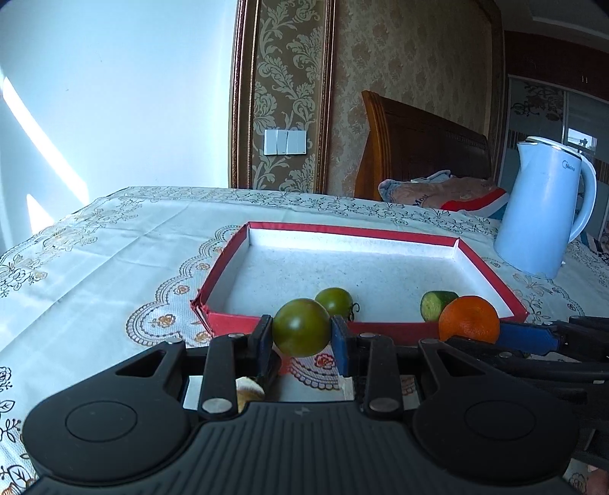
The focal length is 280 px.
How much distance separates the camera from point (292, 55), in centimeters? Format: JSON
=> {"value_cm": 83.6}
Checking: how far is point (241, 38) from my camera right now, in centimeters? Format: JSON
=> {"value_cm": 70.2}
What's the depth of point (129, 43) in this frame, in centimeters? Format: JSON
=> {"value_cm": 57.3}
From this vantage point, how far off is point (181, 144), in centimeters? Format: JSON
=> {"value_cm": 81.4}
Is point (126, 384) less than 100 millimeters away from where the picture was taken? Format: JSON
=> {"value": true}
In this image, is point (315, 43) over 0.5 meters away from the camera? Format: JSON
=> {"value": true}
